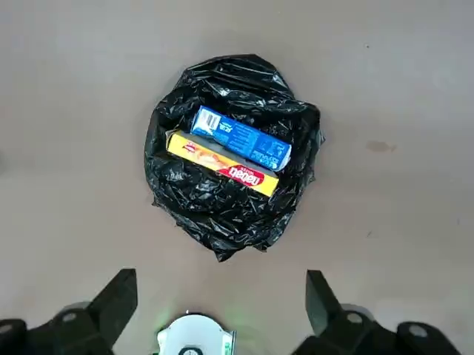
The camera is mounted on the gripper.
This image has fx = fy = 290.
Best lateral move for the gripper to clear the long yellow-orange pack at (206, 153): right.
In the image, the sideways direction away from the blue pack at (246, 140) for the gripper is left.
